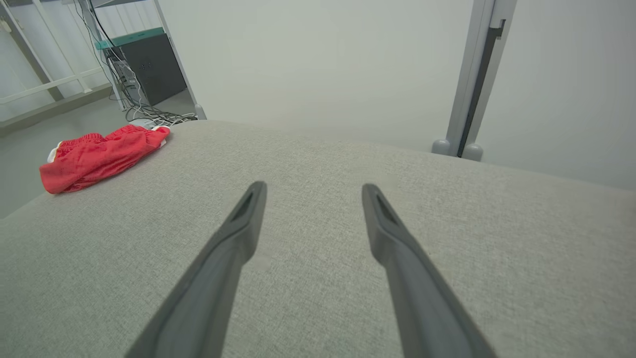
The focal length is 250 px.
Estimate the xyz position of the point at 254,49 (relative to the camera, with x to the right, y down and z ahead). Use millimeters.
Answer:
(-187, -382, 726)

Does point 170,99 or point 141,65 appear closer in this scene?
point 141,65

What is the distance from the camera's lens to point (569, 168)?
480mm

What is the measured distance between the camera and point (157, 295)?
207 mm

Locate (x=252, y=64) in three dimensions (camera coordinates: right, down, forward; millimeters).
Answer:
(-201, -353, 761)

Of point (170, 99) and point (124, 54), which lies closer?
point (124, 54)

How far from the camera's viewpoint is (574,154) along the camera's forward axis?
462 millimetres

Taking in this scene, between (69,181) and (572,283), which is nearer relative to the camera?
(572,283)

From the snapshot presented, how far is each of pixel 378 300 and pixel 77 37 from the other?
11.048 ft

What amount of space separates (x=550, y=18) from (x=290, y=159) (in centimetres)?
49.0

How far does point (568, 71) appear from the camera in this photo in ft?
1.320

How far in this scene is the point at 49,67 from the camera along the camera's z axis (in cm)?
209.4

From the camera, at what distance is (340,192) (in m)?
0.285

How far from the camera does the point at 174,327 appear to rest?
5.2 centimetres

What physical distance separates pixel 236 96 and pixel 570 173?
0.960 m

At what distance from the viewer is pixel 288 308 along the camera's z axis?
0.185 meters

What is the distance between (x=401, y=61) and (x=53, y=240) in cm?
66.5
